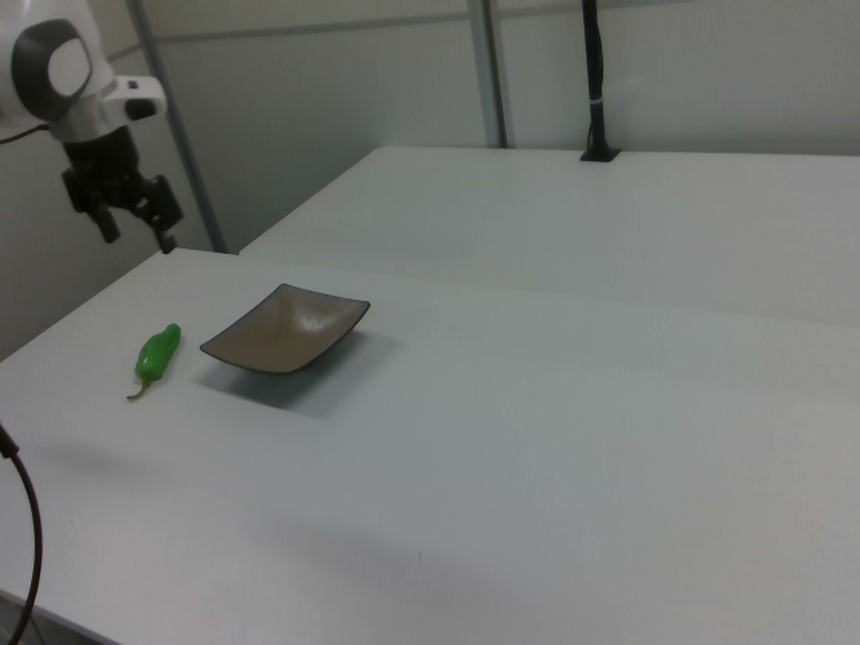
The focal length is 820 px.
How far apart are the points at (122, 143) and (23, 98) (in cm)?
17.0
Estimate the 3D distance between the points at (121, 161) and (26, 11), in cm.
19.7
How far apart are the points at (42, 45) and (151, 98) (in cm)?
15.1
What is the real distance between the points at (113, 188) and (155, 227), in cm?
6.5
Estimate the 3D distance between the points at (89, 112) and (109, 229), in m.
0.202
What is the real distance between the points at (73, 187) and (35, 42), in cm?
26.5
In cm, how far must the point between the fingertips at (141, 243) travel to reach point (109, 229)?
4.7
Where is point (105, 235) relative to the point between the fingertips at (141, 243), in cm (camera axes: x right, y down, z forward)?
-4.7, -1.0, 0.1
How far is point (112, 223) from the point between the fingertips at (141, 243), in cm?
4.9
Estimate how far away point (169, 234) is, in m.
1.008
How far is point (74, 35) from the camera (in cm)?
81.1
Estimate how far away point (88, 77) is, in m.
0.830
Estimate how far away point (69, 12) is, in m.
0.826
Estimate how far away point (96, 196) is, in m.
0.988
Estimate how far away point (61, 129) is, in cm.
89.4
